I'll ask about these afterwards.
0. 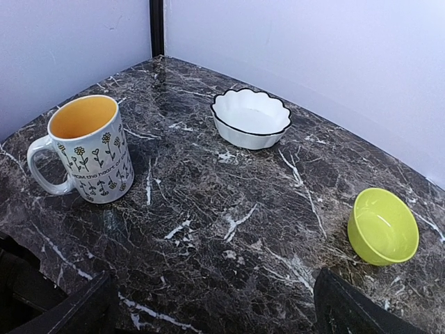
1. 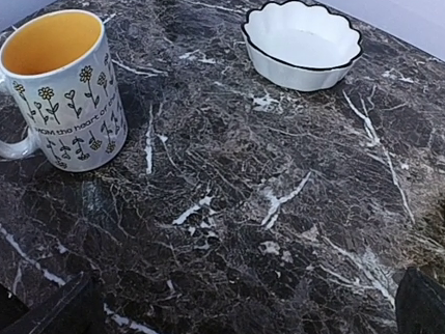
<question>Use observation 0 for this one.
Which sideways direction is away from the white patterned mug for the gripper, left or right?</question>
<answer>right</answer>
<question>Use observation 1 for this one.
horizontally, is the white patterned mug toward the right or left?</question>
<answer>left</answer>
